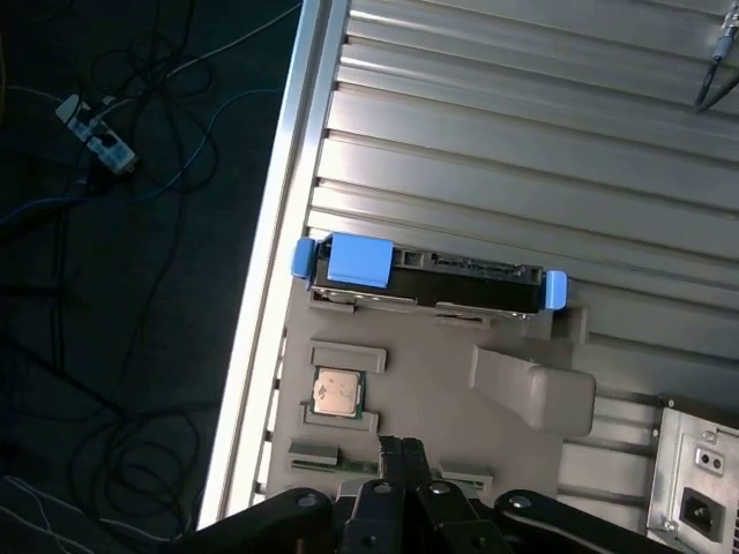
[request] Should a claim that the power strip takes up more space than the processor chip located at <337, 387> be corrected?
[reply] No.
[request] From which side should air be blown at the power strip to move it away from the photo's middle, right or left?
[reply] Right.
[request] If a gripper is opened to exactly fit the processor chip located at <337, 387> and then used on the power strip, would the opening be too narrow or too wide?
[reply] Too narrow.
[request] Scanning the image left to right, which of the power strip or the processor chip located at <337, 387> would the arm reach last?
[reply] The processor chip.
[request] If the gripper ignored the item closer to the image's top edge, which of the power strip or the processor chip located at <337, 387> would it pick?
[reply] The processor chip.
